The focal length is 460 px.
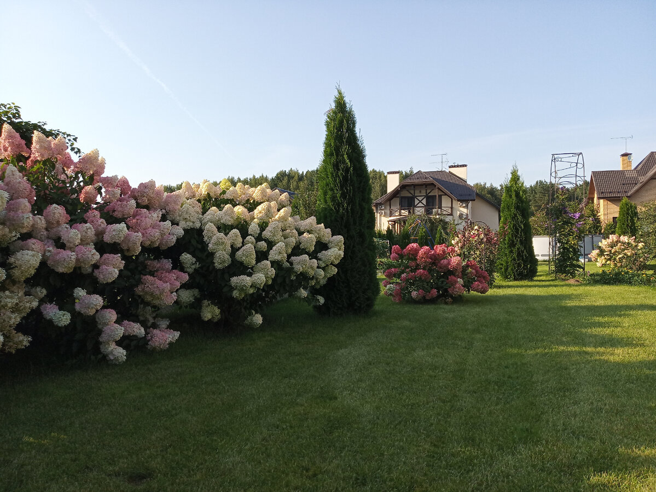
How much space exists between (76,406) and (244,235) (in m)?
2.95

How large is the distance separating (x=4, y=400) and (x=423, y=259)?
279 inches

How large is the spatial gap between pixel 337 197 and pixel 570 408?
16.0ft

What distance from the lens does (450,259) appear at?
916 centimetres

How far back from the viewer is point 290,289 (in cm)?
619

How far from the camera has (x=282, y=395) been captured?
12.8 ft

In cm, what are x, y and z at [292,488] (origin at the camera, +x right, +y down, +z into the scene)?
(-19, 132, 250)

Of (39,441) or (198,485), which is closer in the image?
(198,485)

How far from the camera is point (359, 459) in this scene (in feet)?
9.14

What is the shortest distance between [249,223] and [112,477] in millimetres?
4025

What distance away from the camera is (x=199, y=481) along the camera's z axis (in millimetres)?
2561

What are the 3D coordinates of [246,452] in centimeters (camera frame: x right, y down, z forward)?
(-51, 129, 288)

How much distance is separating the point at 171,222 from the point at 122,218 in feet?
2.81

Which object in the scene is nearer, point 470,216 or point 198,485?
point 198,485

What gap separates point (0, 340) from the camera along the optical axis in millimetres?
3492

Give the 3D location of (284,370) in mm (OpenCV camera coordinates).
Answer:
(-438, 1256, 4660)

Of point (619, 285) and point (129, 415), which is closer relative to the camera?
point (129, 415)

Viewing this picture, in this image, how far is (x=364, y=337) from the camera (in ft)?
20.0

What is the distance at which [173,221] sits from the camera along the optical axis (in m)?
5.70

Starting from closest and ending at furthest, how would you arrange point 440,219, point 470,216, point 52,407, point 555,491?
point 555,491 → point 52,407 → point 440,219 → point 470,216

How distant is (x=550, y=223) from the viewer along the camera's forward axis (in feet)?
44.8

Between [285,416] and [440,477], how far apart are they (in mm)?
1265

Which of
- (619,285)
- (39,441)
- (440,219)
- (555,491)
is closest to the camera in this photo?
(555,491)
